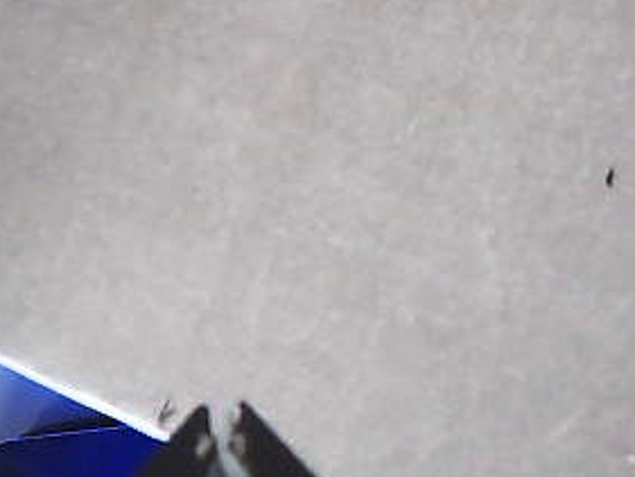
Prompt: what is distance of the point at column 190, row 50 to the camera
No need to be exact. Write numbers in words.
Response: three hundred seventy millimetres

Prompt: what depth is the point at column 82, row 202 at
No need to be exact. Write numbers in words.
Response: three hundred sixty-six millimetres

Prompt: In this picture, how far from the camera is the point at column 387, row 389? No need to be exact. Write numbers in words.
Response: three hundred thirty millimetres

Prompt: Estimate depth: the point at column 258, row 177. No need to be exact. Write numbers in words.
Response: three hundred fifty-four millimetres

Prompt: Tell me how far into the scene the point at column 274, row 374 sits, measured from the camera. No need to be exact. Write numbers in words.
Response: three hundred thirty-eight millimetres

Prompt: dist the point at column 258, row 177 to the point at column 274, row 374? No need to be exact. Write numbers in words.
Response: sixty-nine millimetres

